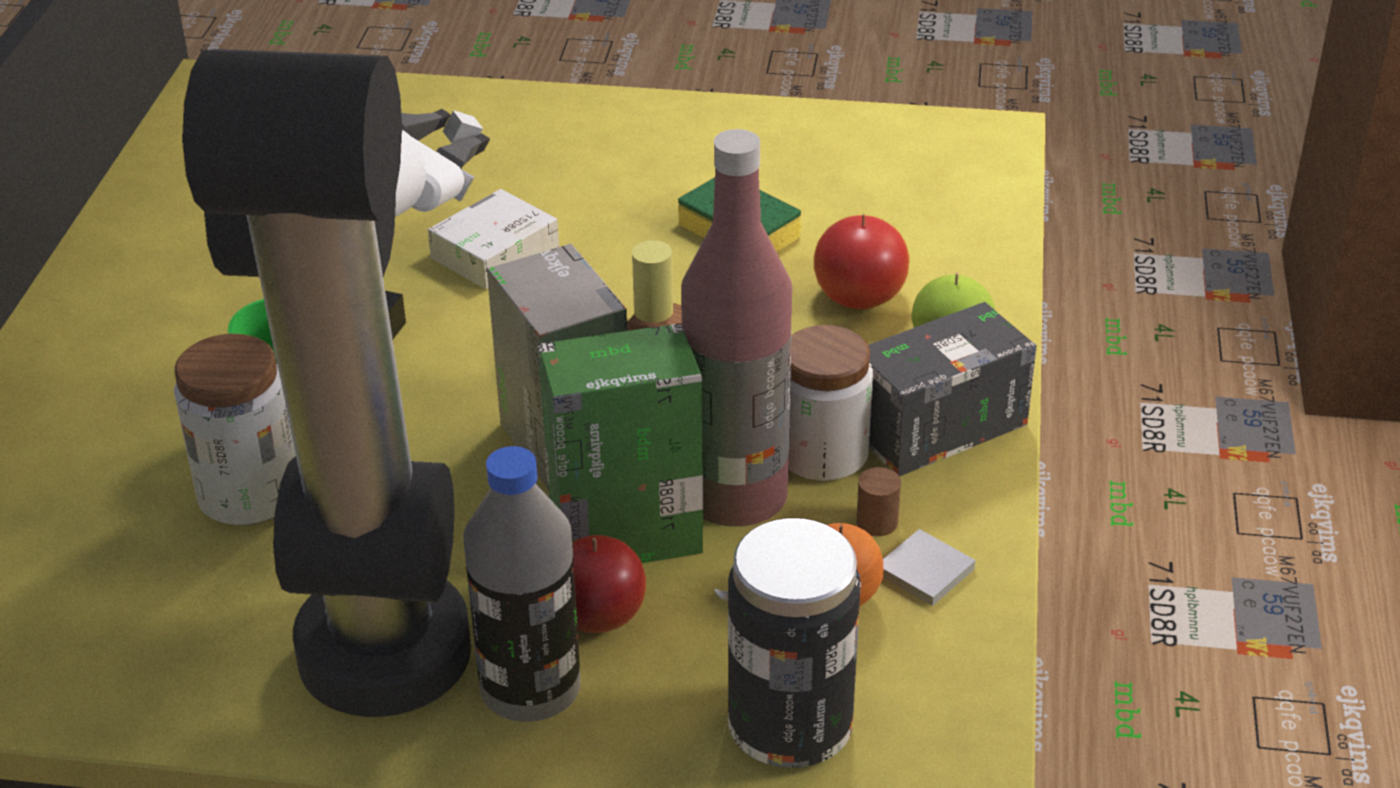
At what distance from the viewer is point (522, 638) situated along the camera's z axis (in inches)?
51.07

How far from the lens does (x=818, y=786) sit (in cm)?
130.0

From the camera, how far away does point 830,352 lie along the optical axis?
1486mm

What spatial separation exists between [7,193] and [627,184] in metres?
0.528

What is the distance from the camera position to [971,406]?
60.23 inches

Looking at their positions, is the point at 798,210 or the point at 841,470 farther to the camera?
the point at 798,210

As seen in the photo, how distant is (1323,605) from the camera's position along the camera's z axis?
228.8cm

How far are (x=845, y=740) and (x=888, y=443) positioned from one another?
0.932 ft

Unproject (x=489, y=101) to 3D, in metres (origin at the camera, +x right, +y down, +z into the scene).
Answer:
(-0.201, -0.279, 1.966)

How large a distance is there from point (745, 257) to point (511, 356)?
22.7cm

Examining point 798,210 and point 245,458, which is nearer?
point 245,458

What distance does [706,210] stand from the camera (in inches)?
69.42

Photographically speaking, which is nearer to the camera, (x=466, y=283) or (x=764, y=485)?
(x=764, y=485)

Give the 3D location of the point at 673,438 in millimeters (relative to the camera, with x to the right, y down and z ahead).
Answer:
(-18, 30, 1396)

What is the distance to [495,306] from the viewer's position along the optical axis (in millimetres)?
1502

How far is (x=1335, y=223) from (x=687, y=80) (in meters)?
1.123

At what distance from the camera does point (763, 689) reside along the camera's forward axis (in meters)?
1.267
